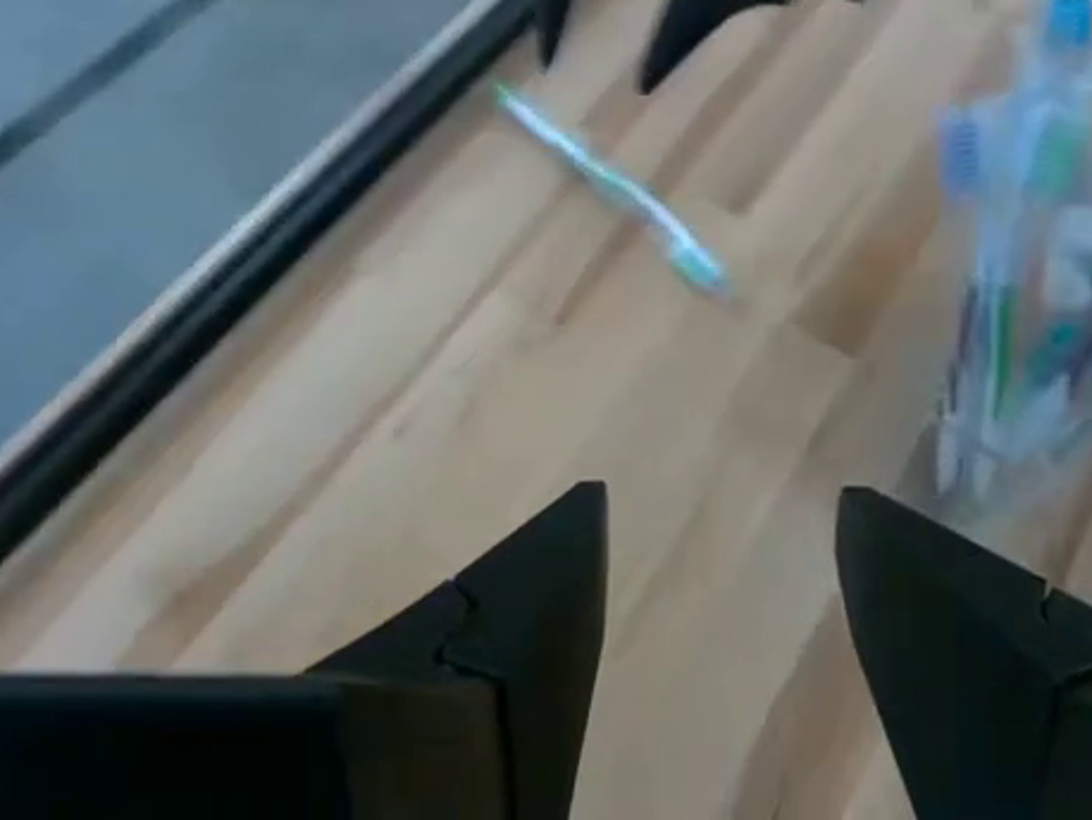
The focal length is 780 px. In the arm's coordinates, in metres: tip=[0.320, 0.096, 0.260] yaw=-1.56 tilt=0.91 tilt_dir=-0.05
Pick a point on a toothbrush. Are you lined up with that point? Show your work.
Toothbrush: at (695, 263)
Going straight down, the gripper lands at: (642, 755)
Offset right in the image ≈ 0.023 m
Offset up in the image ≈ 0.231 m
Image right, in the arm's axes = (cos(yaw), sin(yaw)) = (cos(-1.56), sin(-1.56)) = (0.011, -1.000)
Image up, in the arm's axes = (-sin(yaw), cos(yaw)) = (1.000, 0.011)
Move = offset right · image right + offset up · image up = 0.023 · (0.011, -1.000) + 0.231 · (1.000, 0.011) = (0.231, -0.020) m
Goal = tip + move = (0.320, 0.096) + (0.231, -0.020) = (0.551, 0.076) m
Distance to move = √(0.231² + (-0.020)²) = 0.232 m
Lined up (within 0.02 m)? 0.232 ≥ 0.02, so no
